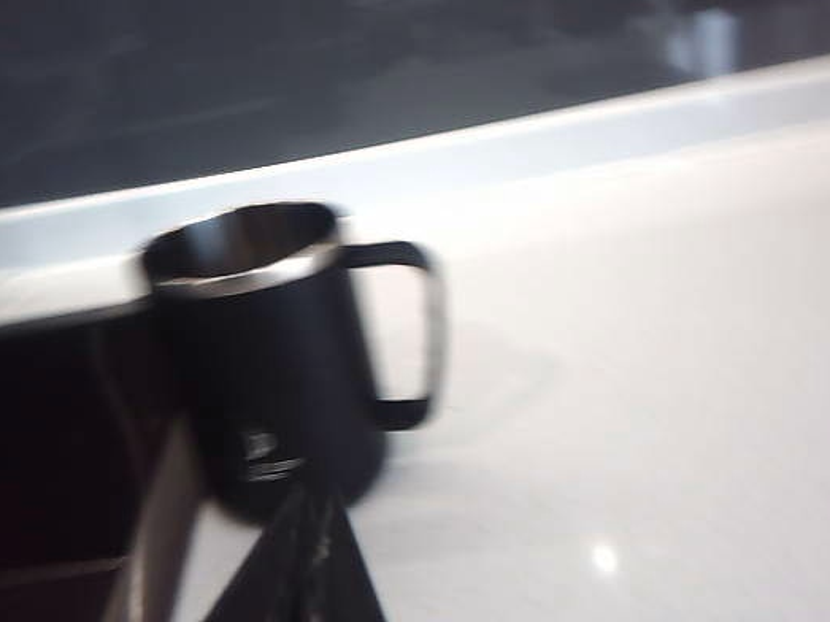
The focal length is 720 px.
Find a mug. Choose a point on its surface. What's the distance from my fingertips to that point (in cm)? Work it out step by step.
Where the fingertips would meet: at (317, 519), depth ≈ 9.6 cm
Mug: at (251, 281), depth ≈ 23.9 cm
Ahead = object depth - fingertip depth = 23.9 - 9.6 = 14.3 cm
Right of the fingertips ≈ -3.5 cm
Down from the fingertips ≈ -2.3 cm
Total distance = √(ahead² + right² + down²) = √(14.3² + (-3.5)² + (-2.3)²) = 14.9 cm
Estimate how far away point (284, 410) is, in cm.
25.8
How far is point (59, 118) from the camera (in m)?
0.597
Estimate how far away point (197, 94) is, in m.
0.601
